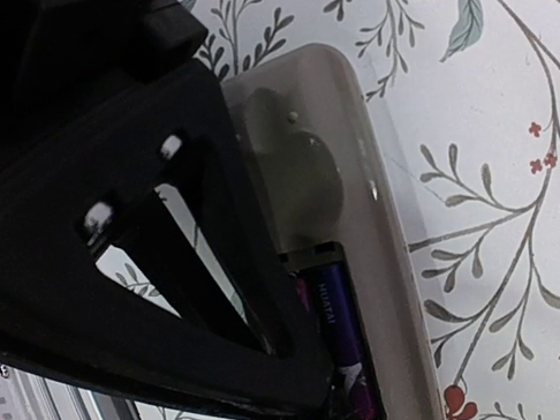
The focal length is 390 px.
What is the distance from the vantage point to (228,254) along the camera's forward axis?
9.0 centimetres

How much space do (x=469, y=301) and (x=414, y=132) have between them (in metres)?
0.051

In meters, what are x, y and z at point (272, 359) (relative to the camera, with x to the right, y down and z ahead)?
(-0.002, 0.033, 0.083)

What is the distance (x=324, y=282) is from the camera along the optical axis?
0.304 ft

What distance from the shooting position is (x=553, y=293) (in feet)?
0.294

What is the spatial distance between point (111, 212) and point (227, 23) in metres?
0.095

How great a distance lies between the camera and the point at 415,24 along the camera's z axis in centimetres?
10.6

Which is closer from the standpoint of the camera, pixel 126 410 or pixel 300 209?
pixel 300 209

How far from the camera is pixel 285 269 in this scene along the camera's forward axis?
0.097 m

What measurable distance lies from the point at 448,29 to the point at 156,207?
0.097 m

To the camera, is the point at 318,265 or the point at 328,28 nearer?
the point at 318,265

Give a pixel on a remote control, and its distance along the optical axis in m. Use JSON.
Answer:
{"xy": [392, 274], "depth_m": 0.091}

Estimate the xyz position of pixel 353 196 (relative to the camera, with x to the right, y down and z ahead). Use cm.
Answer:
(1.7, -0.3, 9.3)

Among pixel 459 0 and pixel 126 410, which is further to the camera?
pixel 126 410

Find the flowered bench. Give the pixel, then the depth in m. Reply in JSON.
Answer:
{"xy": [530, 66], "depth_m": 0.092}

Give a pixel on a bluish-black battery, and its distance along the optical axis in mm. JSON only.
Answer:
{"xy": [337, 325], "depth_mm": 92}

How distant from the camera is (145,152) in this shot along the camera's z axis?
0.071 m

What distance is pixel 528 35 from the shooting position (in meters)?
0.092

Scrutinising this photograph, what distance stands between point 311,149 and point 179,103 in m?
0.035

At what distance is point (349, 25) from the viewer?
0.114 meters
